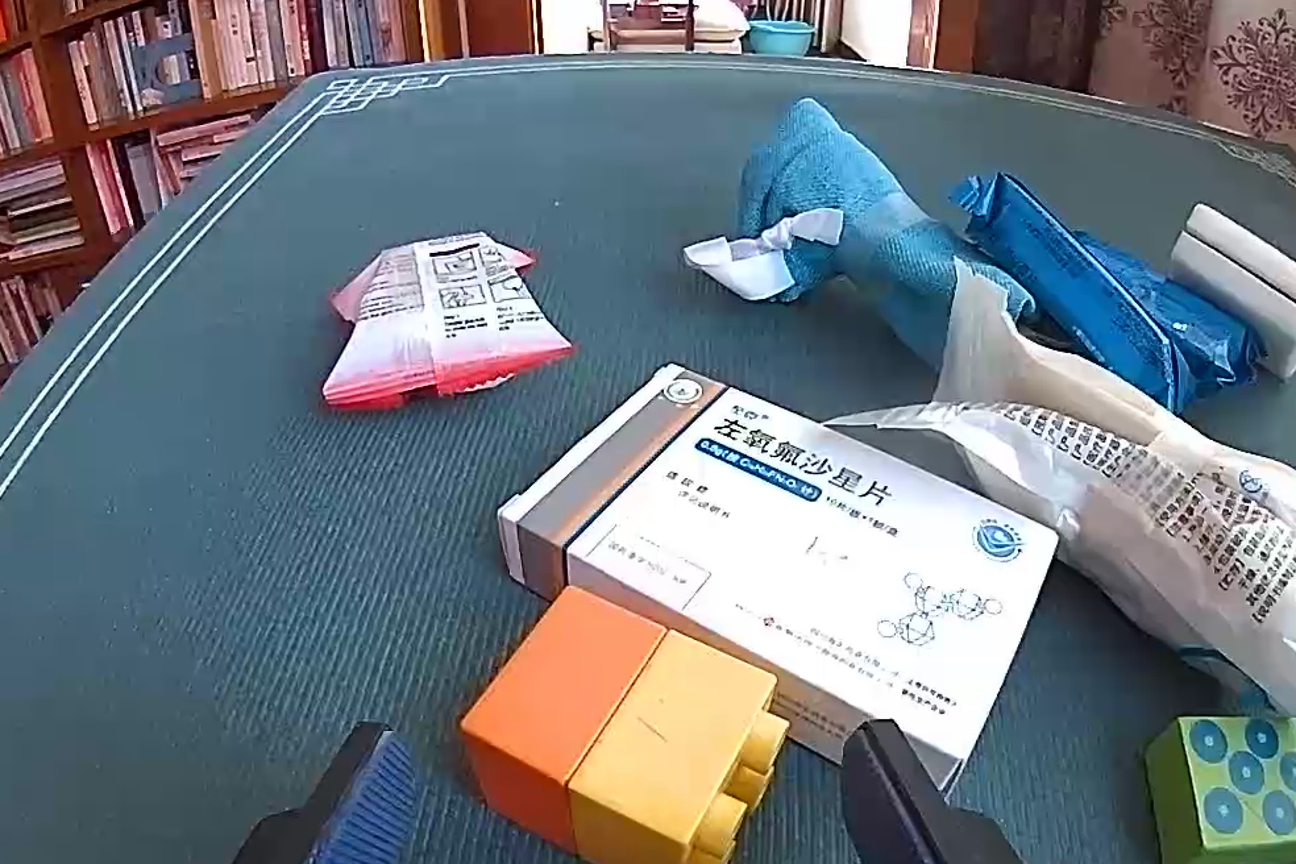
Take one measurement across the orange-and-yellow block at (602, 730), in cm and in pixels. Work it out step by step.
Physical size ≈ 4.6 cm
Endpoints: (494, 677), (755, 805)
Size in pixels = sqrt((755 - 494)^2 + (805 - 677)^2) = 291 px
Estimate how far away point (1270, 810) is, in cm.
11.2
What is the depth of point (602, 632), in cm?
12.7
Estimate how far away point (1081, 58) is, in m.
0.78
